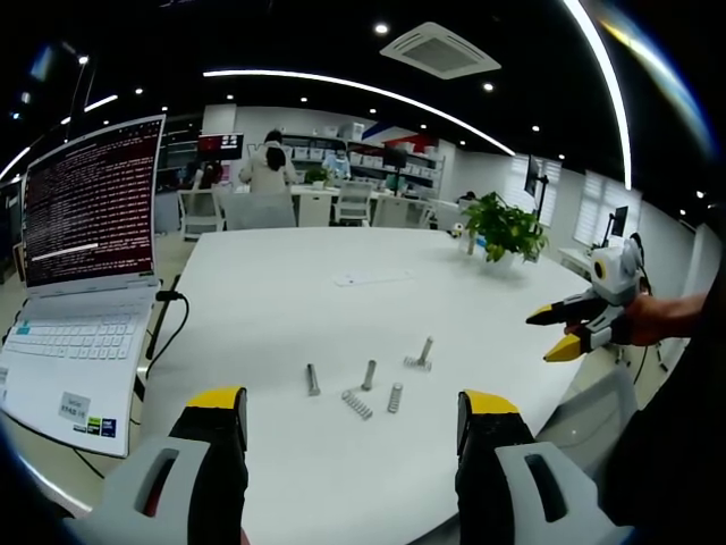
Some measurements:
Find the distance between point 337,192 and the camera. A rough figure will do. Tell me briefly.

Depth: 314 cm.

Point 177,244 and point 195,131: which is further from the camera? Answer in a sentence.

The more distant is point 195,131.

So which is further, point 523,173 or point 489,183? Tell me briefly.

Point 489,183.

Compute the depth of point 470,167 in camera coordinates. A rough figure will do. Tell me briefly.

Estimated at 619 cm.

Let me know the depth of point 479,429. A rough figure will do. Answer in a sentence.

It's roughly 7 cm from the lens.

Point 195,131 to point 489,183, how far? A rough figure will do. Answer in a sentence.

They're about 796 cm apart.

